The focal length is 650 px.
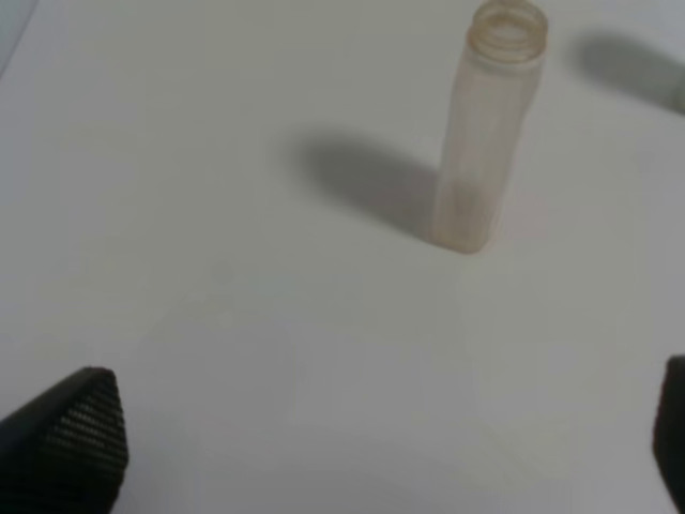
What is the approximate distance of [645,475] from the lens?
13.35 inches

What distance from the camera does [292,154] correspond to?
48.5cm

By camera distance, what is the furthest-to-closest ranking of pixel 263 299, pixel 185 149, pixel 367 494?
pixel 185 149 → pixel 263 299 → pixel 367 494

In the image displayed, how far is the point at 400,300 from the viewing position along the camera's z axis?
1.334 ft

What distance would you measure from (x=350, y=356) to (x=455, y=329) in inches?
2.61

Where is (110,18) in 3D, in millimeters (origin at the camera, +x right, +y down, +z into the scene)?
(-207, -210, 589)

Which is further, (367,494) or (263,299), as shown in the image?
(263,299)

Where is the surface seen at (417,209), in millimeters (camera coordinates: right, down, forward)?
(54, -31, 453)

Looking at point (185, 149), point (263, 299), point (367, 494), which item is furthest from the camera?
point (185, 149)

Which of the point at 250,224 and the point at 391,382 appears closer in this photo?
the point at 391,382

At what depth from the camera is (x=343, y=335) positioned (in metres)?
0.390

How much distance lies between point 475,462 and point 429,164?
222 mm

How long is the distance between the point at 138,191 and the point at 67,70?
0.160m

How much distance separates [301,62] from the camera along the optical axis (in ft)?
1.800

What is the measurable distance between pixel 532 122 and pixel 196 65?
27.8 cm

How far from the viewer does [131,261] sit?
42.3cm

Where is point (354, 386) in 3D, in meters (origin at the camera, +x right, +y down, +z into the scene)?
(0.008, 0.075, 0.369)

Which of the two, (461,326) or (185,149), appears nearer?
(461,326)

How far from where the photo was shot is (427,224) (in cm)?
44.5

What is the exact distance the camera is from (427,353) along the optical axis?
38.3 centimetres

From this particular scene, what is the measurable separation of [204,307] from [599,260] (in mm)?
255

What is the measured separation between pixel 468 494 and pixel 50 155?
371 millimetres

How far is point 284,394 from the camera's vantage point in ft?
1.200
